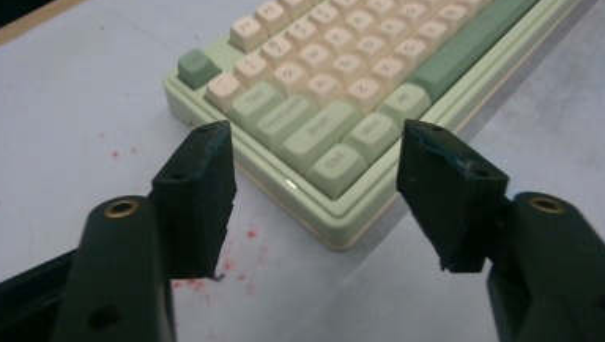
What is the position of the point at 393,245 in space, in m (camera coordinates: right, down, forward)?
(0.039, 0.032, 0.149)

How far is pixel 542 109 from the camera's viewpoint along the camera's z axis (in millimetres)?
178

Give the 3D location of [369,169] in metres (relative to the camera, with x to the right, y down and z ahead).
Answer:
(0.029, -0.001, 0.147)

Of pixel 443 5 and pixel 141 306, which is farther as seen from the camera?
pixel 443 5

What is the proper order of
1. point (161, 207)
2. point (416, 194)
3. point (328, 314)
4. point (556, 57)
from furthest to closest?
point (556, 57) > point (328, 314) > point (416, 194) > point (161, 207)

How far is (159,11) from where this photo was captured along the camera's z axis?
12.11 inches

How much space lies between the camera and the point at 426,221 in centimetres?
9.5

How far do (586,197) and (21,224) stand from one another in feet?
0.928

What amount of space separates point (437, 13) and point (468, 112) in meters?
0.062

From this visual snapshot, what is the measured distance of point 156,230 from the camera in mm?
71

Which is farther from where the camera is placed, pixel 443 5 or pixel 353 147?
pixel 443 5

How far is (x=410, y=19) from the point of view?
191 mm

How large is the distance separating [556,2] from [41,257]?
0.313 metres

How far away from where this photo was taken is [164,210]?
7.8 centimetres

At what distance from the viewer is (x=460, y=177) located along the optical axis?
7.9 cm

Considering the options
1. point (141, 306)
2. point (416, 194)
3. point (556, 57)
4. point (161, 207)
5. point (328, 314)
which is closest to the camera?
point (141, 306)

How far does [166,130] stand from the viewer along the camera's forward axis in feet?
0.704

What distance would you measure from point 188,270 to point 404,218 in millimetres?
104

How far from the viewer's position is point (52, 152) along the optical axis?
21.9 cm

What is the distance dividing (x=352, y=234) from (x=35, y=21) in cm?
43.7

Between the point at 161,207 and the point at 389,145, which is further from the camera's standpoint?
the point at 389,145

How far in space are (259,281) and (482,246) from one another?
3.80 inches

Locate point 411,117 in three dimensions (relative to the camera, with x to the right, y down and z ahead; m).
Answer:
(0.050, -0.025, 0.157)
